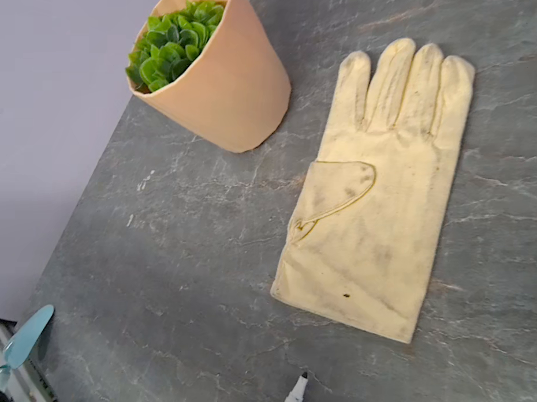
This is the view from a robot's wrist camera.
If a plate must go to the right of both the cream glove and the potted plant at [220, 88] in the image, which one must it go beside, the cream glove or the potted plant? -> the cream glove
Does dragging the cream glove leftward take it away from the middle of the image? -> no
In a top-to-bottom list of what's in the photo, would the potted plant be placed after the cream glove? -> no
